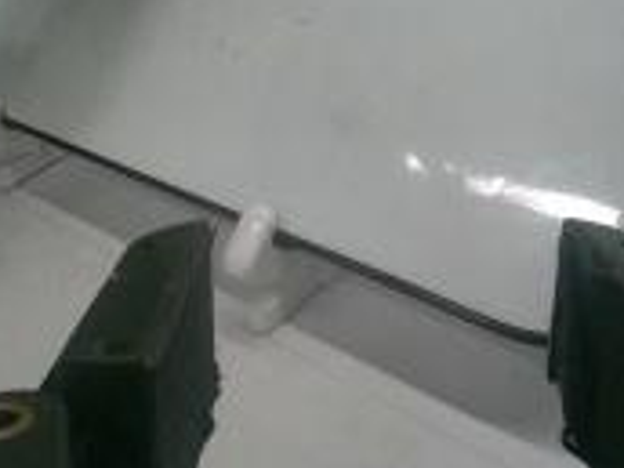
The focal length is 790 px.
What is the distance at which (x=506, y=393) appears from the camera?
21.2 cm

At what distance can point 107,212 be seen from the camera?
32.4 centimetres

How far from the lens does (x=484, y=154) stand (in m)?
0.201

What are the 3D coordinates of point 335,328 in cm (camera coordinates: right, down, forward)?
(0.7, 2.9, 24.4)

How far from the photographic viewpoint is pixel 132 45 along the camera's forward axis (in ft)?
0.973

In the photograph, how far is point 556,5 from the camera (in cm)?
19.7

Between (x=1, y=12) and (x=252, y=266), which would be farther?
(x=1, y=12)

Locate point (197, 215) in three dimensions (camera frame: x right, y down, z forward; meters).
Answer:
(-0.044, -0.007, 0.306)

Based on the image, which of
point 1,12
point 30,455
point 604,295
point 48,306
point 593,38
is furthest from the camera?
point 1,12

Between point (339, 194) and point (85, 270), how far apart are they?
0.119m

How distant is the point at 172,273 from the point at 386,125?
5.52 inches

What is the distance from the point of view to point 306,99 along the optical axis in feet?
0.787

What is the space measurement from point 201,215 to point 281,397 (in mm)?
97

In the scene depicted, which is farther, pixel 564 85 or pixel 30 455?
pixel 564 85

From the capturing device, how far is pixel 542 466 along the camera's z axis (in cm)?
19.3

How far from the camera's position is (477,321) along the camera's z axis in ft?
0.637

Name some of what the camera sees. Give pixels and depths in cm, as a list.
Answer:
- small white clip [252, 248]: 22.9 cm

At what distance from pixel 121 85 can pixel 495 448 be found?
0.616 ft
